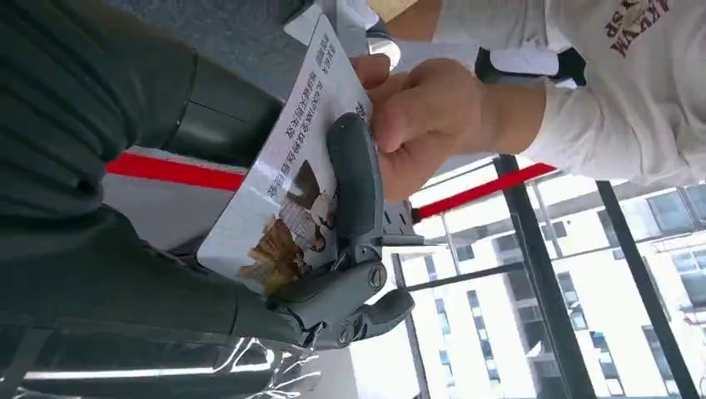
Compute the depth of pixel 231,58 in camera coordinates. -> 1.71 m
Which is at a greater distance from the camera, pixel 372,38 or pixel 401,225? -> pixel 372,38
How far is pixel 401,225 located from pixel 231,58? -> 1.17 m
